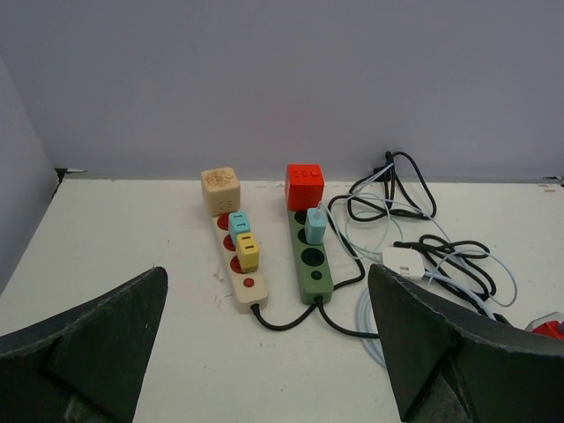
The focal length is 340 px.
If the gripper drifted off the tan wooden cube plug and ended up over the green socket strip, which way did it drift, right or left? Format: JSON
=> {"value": "right"}
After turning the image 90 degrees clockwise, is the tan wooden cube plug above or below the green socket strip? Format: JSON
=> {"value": "above"}
